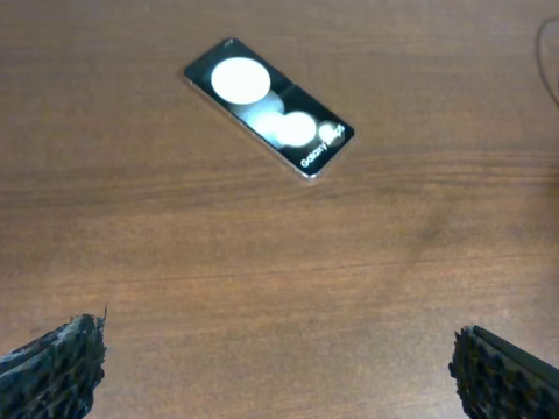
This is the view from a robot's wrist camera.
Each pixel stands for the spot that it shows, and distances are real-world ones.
Point (165, 185) lies at a distance from point (13, 217) of about 11.9 centimetres.
The picture puts point (13, 217) at a depth of 29.9 centimetres.
In this photo, of point (190, 355) and point (82, 163), the one closer to the camera is point (190, 355).
The range from the camera to point (165, 185) is 32.2 centimetres.
Point (178, 288) lies at roughly 28.9 centimetres from the camera.
Depth comparison of point (382, 160) and point (412, 297): the farther is point (382, 160).
